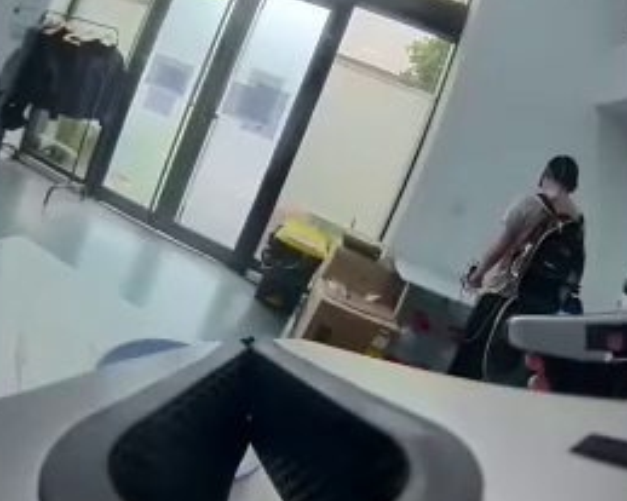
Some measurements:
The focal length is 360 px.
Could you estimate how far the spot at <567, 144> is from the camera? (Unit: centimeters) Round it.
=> The camera is 254 centimeters from the spot at <567, 144>.
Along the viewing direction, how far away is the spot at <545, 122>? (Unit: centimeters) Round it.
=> 252 centimeters or so.
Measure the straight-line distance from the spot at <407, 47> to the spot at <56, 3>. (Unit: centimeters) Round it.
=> About 330 centimeters apart.
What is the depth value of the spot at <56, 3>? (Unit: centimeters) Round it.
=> The depth is 238 centimeters.
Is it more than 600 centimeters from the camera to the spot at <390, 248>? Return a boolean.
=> False
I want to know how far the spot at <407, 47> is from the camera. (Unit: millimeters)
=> Estimated at 2747 millimeters.
